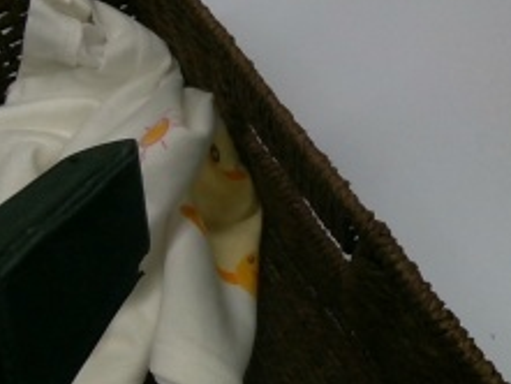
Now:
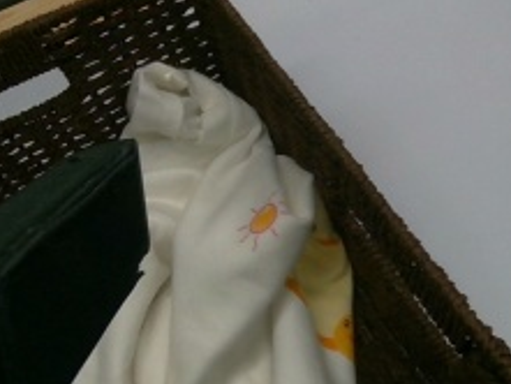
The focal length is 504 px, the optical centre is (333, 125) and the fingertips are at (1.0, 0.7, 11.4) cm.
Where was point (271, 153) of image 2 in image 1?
[179, 85]
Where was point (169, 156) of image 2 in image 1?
[70, 87]
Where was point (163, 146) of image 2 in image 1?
[63, 77]
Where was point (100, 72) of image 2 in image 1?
out of view
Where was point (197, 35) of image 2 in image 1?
out of view
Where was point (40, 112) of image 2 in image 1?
out of view
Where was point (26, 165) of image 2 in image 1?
out of view
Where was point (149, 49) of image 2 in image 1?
out of view
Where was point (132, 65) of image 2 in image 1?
out of view
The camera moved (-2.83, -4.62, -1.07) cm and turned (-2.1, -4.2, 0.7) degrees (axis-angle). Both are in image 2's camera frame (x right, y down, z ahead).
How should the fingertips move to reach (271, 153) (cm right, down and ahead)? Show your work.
Same point in image 1: (179, 85)
Lens distortion: small
With the camera's turn undone = (179, 85) rotated by (2.1, 4.2, -0.7) degrees = (218, 69)
Parallax in y = 69 - 153 = -84 px
Pixels from centre = 69 - 125 = -56 px
Depth = (focal length * move down - pixels from centre * move ahead) / parallax = (504 * (-4.62) - (-56) * (-1.07)) / (-84) = (-2328.48 - 59.92) / (-84) = -2388.4 / (-84) = 28.4 cm
Right of the camera = (x - centre x) * depth / focal length = (271 - 333) * 28.4 / 504 = -3.5 cm
Down from the camera = (y - centre y) * depth / focal length = (153 - 125) * 28.4 / 504 = 1.6 cm
From the fingertips = (right, down, depth) - fingertips = (-3.5, 1.6, 28.4) - (1.0, 0.7, 11.4) = (-4.5, 0.9, 17.0) cm
Would the fingertips close on that exact spot? no
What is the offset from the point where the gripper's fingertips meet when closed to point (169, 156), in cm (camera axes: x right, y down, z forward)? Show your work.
Same point in image 1: (70, 87)
Lens distortion: small
With the camera's turn undone = (70, 87) rotated by (2.1, 4.2, -0.7) degrees = (114, 73)
Parallax in y = 73 - 156 = -83 px
Pixels from centre = 73 - 125 = -52 px
Depth = (focal length * move down - pixels from centre * move ahead) / parallax = (504 * (-4.62) - (-52) * (-1.07)) / (-83) = (-2328.48 - 55.64) / (-83) = -2384.12 / (-83) = 28.7 cm
Right of the camera = (x - centre x) * depth / focal length = (169 - 333) * 28.7 / 504 = -9.3 cm
Down from the camera = (y - centre y) * depth / focal length = (156 - 125) * 28.7 / 504 = 1.8 cm
From the fingertips = (right, down, depth) - fingertips = (-9.3, 1.8, 28.7) - (1.0, 0.7, 11.4) = (-10.3, 1.1, 17.3) cm
Would the fingertips close on that exact spot? no
